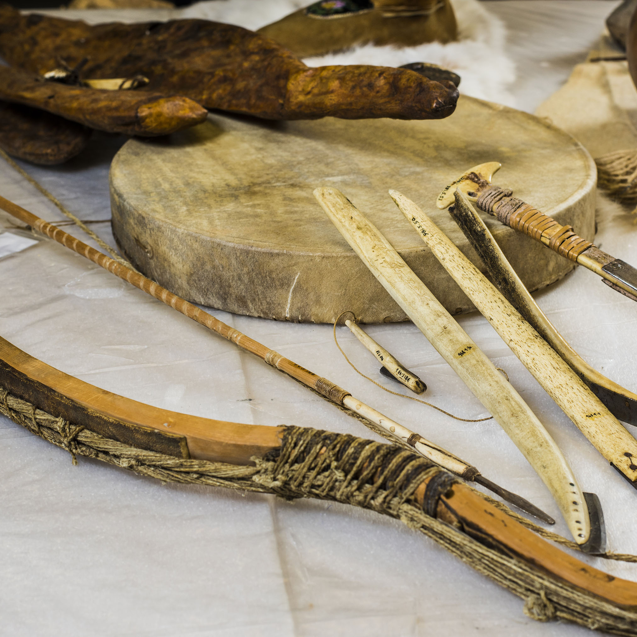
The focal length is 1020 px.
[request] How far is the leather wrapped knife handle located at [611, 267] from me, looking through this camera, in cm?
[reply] The camera is 74.9 cm from the leather wrapped knife handle located at [611, 267].
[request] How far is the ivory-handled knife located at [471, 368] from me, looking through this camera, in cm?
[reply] The camera is 72.2 cm from the ivory-handled knife located at [471, 368].
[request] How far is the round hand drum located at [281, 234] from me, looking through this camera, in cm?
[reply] The camera is 83.5 cm from the round hand drum located at [281, 234].
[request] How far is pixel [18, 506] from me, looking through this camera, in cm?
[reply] The camera is 69.5 cm from pixel [18, 506].
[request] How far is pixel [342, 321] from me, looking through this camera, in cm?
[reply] The camera is 85.1 cm from pixel [342, 321].
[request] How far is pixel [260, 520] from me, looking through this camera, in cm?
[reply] The camera is 68.2 cm from pixel [260, 520].
